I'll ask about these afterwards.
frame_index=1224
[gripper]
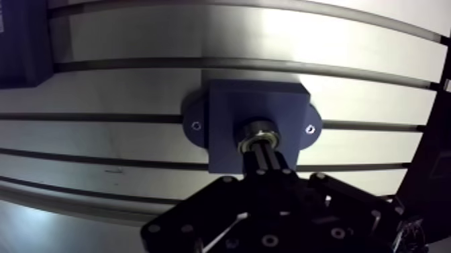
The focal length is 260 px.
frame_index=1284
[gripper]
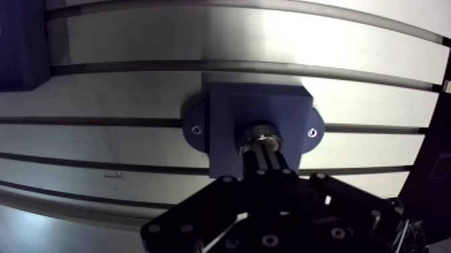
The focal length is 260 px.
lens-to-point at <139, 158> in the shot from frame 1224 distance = 24.1 cm
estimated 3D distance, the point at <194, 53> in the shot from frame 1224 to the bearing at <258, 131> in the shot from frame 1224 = 7.7 cm
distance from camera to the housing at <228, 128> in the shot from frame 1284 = 18.8 cm
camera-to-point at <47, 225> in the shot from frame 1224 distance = 29.1 cm
